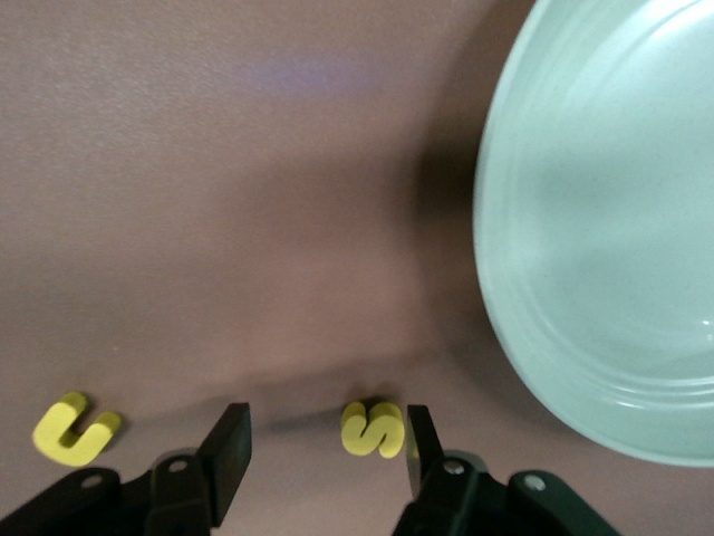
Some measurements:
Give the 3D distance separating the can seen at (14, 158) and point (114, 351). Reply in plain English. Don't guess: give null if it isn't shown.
null
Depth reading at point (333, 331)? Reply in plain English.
About 159 millimeters.
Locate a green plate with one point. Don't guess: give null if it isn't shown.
(602, 223)
